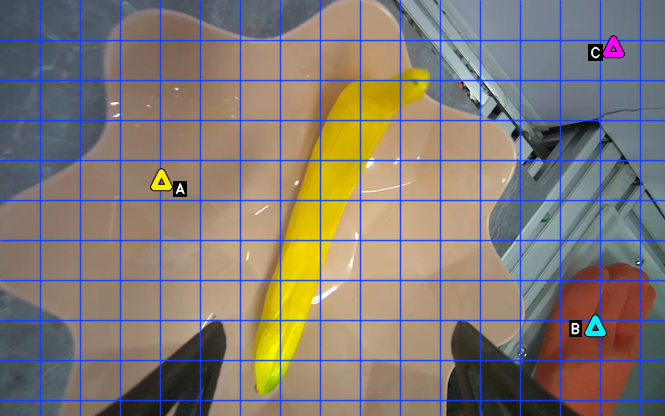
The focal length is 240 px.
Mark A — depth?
Approximately 13.1 cm.

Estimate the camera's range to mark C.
Approximately 16.7 cm.

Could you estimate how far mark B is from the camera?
Approximately 21.8 cm.

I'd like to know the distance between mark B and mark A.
Approximately 36.9 cm.

